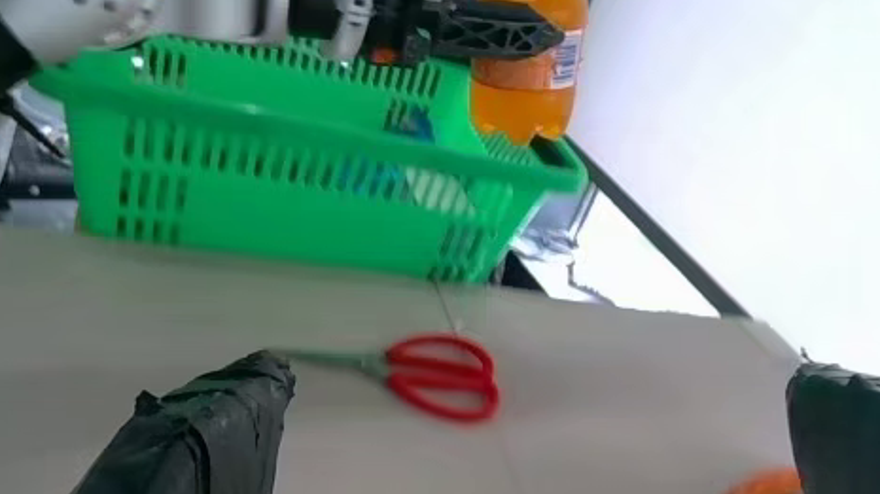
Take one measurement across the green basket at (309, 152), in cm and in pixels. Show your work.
True span ≈ 34.7 cm
Endpoints: (69, 121), (580, 187)
Span in pixels = √((580 - 69)² + (187 - 121)²) = 515 px
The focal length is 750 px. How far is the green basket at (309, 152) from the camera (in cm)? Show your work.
Depth = focal length × true span / span in pixels = 750 × 34.7 / 515 = 50.5 cm
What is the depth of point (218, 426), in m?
0.08
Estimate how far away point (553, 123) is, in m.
0.42
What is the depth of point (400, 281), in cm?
58.5
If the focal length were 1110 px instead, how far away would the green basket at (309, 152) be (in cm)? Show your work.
Depth = focal length × true span / span in pixels = 1110 × 34.7 / 515 = 74.8 cm
